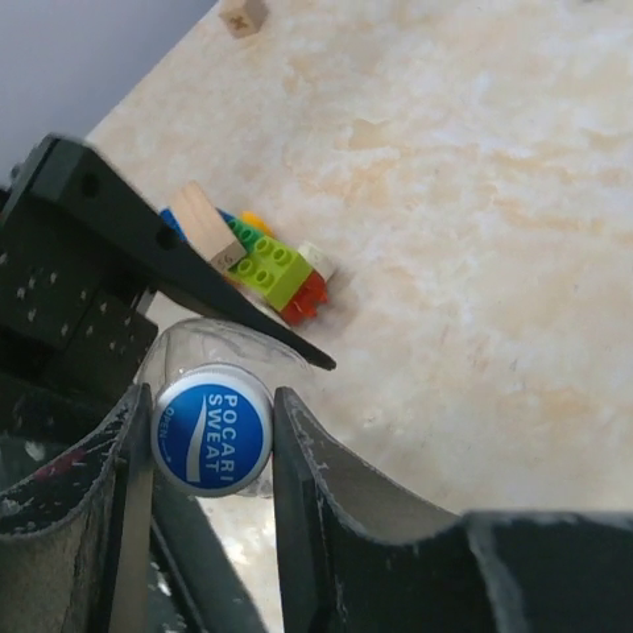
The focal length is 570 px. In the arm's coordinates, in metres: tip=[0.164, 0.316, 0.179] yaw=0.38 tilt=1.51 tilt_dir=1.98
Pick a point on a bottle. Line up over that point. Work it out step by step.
Bottle: pixel (214, 369)
Spot straight below the gripper: (401, 546)
Error right in the image ≈ 0.008 m, ignoring height (the point only appears left of the landing spot because of the viewpoint)
Error up in the image ≈ -0.001 m
Image right, in the arm's axes = (cos(yaw), sin(yaw)) = (cos(0.38), sin(0.38)) = (0.929, 0.371)
Image up, in the arm's axes = (-sin(yaw), cos(yaw)) = (-0.371, 0.929)
Move = error right · image right + error up · image up = 0.008 · (0.929, 0.371) + (-0.001) · (-0.371, 0.929) = (0.008, 0.002) m
Goal = tip + move = (0.164, 0.316) + (0.008, 0.002) = (0.172, 0.318) m
Length of the move = √(0.008² + 0.002²) = 0.008 m
Lined up before moving (within 0.02 m)? 0.008 < 0.02, so yes
